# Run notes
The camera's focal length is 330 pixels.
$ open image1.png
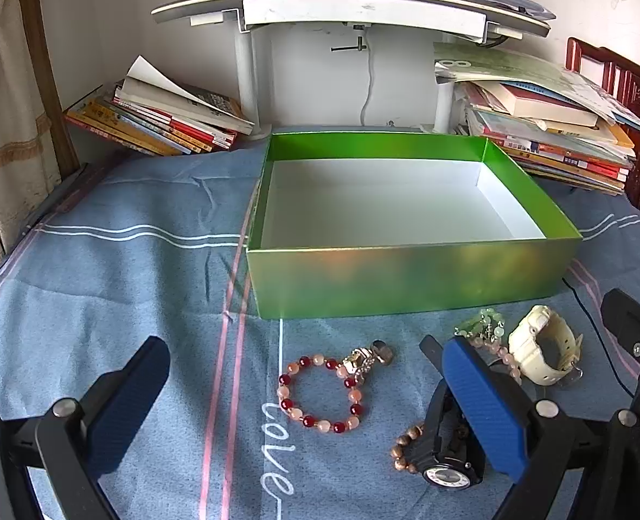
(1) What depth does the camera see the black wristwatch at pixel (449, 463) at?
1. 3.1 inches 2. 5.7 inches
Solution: 2.
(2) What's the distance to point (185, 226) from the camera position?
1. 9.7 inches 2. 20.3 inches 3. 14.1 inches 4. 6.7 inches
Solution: 3.
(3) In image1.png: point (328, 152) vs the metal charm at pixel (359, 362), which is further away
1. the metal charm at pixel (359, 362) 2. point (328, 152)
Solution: 2.
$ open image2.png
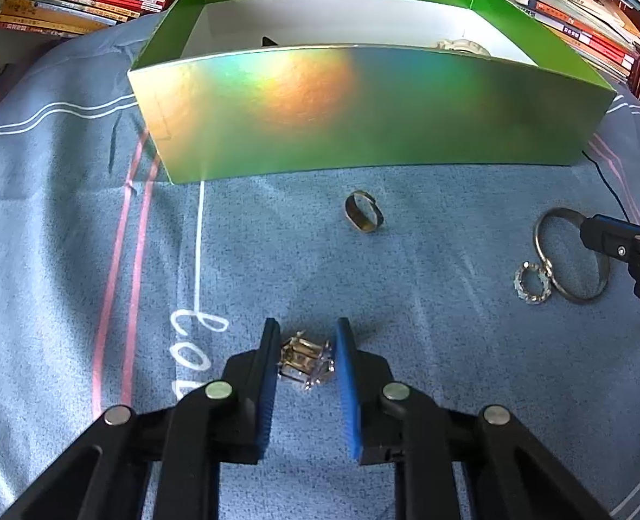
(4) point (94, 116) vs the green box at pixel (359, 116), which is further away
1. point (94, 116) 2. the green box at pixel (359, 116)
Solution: 1.
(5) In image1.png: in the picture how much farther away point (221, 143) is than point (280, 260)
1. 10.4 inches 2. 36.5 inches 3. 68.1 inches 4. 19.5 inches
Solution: 1.
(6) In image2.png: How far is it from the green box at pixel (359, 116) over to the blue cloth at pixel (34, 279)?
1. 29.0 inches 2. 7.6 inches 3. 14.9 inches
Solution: 2.
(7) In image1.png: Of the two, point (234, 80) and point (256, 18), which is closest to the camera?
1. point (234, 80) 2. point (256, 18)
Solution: 2.
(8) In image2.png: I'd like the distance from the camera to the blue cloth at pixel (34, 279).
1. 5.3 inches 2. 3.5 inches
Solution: 1.
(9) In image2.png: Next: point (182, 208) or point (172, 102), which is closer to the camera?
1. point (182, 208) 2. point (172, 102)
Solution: 2.
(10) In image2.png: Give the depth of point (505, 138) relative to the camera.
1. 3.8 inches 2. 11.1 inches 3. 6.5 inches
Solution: 3.
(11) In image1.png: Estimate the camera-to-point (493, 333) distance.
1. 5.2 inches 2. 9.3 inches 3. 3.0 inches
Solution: 2.
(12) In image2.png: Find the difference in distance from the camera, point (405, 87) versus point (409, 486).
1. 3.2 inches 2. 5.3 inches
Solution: 1.
